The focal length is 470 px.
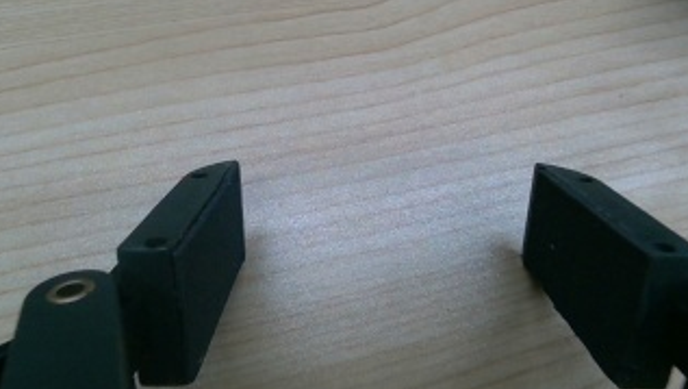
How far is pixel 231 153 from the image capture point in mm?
121

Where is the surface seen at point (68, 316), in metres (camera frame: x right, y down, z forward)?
(-0.034, 0.015, 0.058)

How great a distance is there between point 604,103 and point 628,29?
3.2 centimetres

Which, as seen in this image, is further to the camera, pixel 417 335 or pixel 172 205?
pixel 417 335

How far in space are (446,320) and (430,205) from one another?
0.090 feet

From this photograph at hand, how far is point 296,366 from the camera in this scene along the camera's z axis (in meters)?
0.099

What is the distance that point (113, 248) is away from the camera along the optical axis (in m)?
0.110

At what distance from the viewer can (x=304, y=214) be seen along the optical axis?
11.4 centimetres

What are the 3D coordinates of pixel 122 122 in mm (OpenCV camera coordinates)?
(-60, -19, 125)

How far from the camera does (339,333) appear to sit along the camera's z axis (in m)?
0.102

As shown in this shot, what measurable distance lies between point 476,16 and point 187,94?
0.090m

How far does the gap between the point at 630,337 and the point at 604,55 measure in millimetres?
100

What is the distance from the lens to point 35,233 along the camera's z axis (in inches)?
4.39

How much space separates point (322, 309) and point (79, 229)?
0.061 m

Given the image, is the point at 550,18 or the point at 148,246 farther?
the point at 550,18

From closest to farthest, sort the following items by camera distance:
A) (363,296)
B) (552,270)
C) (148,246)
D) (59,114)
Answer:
(148,246)
(552,270)
(363,296)
(59,114)

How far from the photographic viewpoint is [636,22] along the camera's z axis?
14.2cm

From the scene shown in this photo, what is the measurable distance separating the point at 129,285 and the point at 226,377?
4.3 cm

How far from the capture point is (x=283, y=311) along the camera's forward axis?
0.342 ft

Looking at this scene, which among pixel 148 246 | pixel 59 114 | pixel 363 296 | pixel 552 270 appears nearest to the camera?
pixel 148 246

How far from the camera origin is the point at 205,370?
9.9cm

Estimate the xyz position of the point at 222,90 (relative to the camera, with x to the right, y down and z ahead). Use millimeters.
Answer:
(-34, -29, 130)

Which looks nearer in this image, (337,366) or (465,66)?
(337,366)
